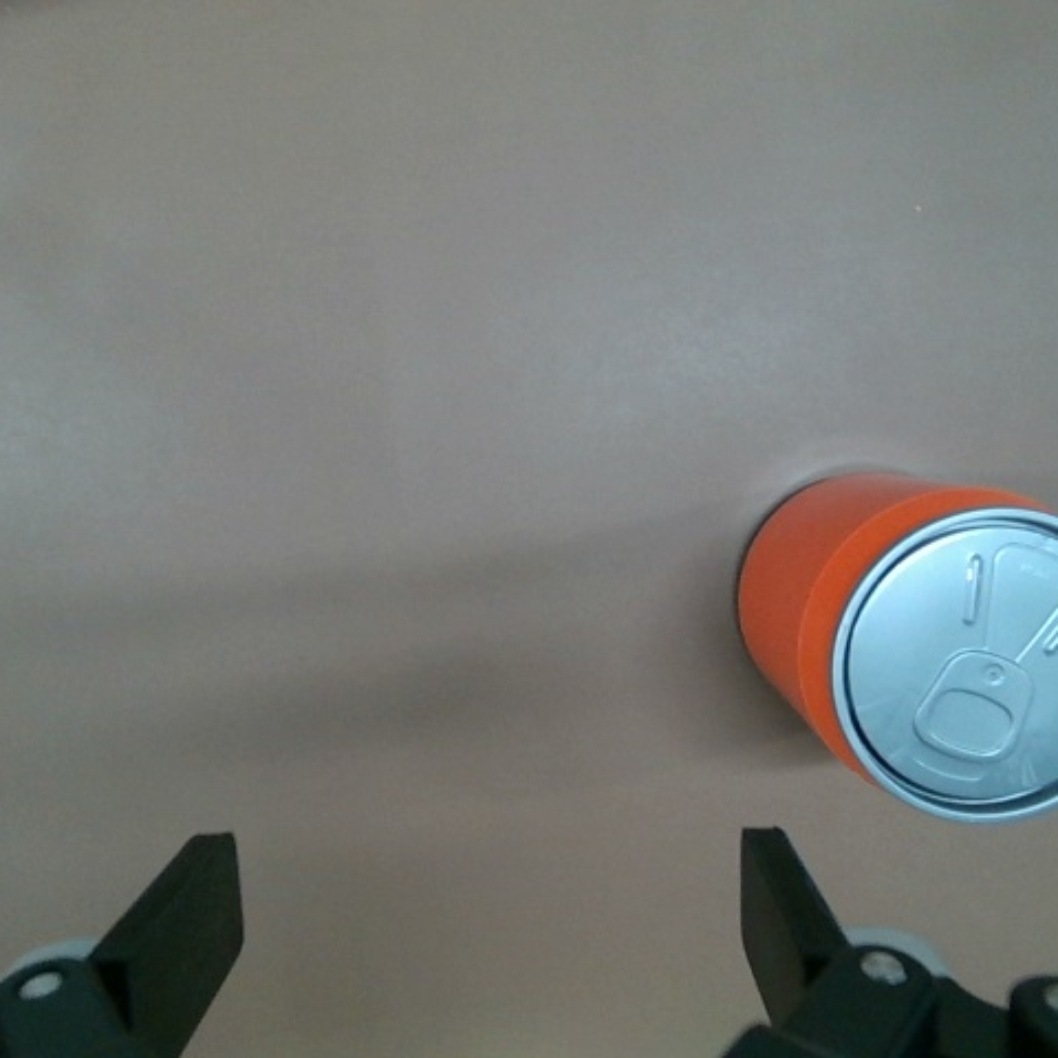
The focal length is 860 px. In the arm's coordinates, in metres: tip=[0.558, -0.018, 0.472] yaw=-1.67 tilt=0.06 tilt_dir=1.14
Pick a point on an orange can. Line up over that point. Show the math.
Orange can: pixel (962, 638)
Going straight down, the gripper lands at: (562, 550)
Gap right in the image ≈ 0.209 m
Gap up in the image ≈ -0.021 m
Image right, in the arm's axes = (cos(yaw), sin(yaw)) = (cos(-1.67), sin(-1.67)) = (-0.099, -0.995)
Image up, in the arm's axes = (-sin(yaw), cos(yaw)) = (0.995, -0.099)
Move = gap right × image right + gap up × image up = 0.209 × (-0.099, -0.995) + (-0.021) × (0.995, -0.099) = (-0.042, -0.206) m
Goal = tip + move = (0.558, -0.018) + (-0.042, -0.206) = (0.516, -0.224) m
Length of the move = √((-0.042)² + (-0.206)²) = 0.210 m
Already lined up (within 0.02 m)? 0.210 ≥ 0.02, so no
